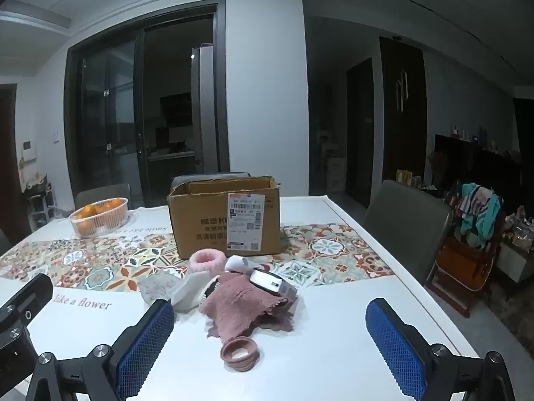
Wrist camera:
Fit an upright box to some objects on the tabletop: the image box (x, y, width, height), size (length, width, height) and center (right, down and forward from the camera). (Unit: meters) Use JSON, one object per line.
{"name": "pink cloth", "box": [199, 272, 87, 70], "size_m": [0.102, 0.070, 0.064], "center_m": [-0.041, 0.150, 0.302]}

